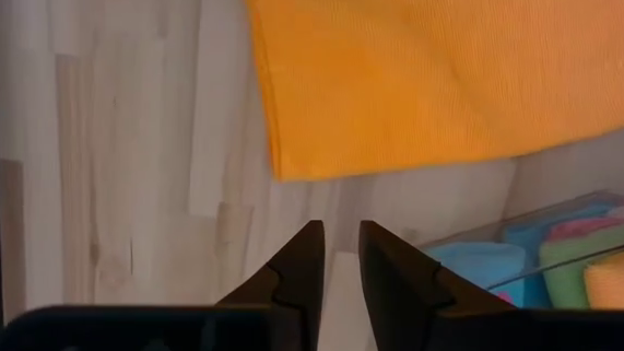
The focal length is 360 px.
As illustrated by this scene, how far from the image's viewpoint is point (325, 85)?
9.88 inches

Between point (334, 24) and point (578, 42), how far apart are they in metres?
0.185

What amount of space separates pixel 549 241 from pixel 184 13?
11.88 inches

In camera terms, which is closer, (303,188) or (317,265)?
(317,265)

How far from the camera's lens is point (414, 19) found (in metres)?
0.247

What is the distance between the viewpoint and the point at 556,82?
10.37 inches

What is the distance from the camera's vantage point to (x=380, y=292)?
84 millimetres

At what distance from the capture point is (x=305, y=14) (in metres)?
0.241

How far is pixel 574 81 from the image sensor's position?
10.41 inches

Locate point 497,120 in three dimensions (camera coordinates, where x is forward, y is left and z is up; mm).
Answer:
(264, -140, 41)

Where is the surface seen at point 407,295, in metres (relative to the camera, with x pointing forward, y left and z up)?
(0.068, -0.018, -0.023)

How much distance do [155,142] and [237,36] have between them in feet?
0.312

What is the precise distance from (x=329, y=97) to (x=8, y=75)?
0.215 m

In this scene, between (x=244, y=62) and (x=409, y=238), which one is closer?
(x=244, y=62)

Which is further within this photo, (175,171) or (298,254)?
(175,171)

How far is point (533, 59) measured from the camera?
259 millimetres

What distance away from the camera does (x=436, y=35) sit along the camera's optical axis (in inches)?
9.87

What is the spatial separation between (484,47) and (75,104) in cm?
29.2

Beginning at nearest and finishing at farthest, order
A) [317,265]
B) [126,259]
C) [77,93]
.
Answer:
[317,265] < [77,93] < [126,259]

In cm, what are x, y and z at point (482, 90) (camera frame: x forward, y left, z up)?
(26.0, -12.6, 6.3)

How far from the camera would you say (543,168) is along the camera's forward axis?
289 mm

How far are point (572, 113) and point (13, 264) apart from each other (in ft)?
1.436

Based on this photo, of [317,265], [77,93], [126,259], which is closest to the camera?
[317,265]
